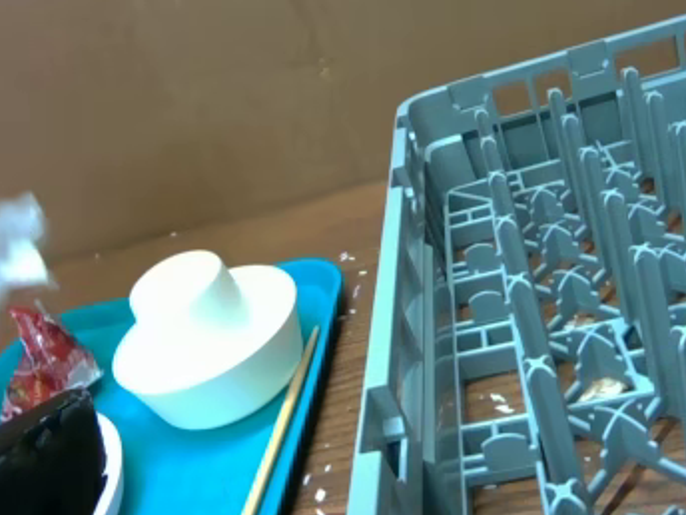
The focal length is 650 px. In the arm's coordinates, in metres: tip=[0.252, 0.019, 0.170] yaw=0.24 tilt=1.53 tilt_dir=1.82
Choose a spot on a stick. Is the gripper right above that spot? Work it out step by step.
Stick: at (304, 364)
Spot straight below the gripper: below the image
Offset right in the image ~ -0.122 m
Offset up in the image ~ 0.242 m
Image right, in the arm's axes = (cos(yaw), sin(yaw)) = (cos(0.24), sin(0.24)) = (0.971, 0.238)
Image up, in the arm's axes = (-sin(yaw), cos(yaw)) = (-0.238, 0.971)
Move = offset right * image right + offset up * image up = -0.122 * (0.971, 0.238) + 0.242 * (-0.238, 0.971) = (-0.176, 0.206) m
New position = tip + move = (0.252, 0.019) + (-0.176, 0.206) = (0.076, 0.225) m
Distance to move = sqrt((-0.176)**2 + 0.206**2) = 0.271 m
Lined up (within 0.02 m)? 0.271 >= 0.02, so no
